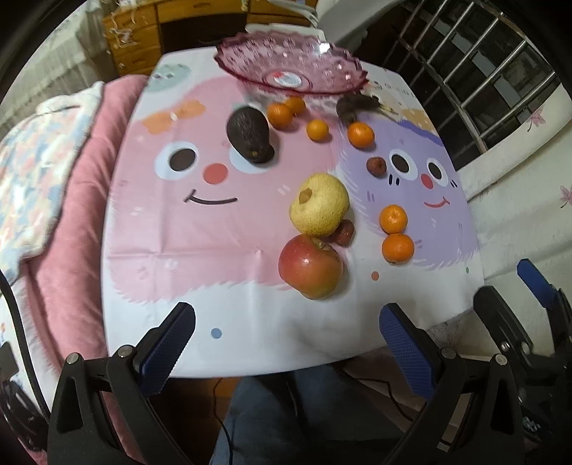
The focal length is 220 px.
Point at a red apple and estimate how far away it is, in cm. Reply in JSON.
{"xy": [310, 267], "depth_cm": 20.6}
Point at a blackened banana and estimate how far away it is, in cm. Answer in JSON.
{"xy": [358, 106], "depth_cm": 34.3}
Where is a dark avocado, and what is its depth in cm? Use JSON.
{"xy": [249, 135], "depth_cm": 25.0}
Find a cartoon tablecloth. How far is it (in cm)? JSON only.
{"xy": [200, 250], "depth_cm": 25.1}
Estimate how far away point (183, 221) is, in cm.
25.5
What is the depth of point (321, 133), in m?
0.298
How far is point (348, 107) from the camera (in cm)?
31.0
